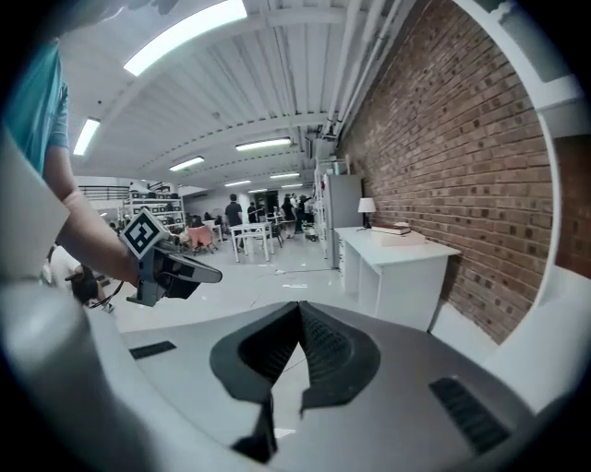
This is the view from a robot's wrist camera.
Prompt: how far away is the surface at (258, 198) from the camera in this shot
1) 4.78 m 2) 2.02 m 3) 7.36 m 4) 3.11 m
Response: 1

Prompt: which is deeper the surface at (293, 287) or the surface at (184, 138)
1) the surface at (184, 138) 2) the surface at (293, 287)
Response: 1

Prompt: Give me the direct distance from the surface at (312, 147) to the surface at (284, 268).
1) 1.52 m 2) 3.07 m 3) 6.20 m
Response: 2

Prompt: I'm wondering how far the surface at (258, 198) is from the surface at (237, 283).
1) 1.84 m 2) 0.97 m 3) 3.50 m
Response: 3

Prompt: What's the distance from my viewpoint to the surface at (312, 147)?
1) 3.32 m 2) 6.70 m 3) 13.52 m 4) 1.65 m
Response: 1

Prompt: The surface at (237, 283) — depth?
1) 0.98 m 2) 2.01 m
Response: 2

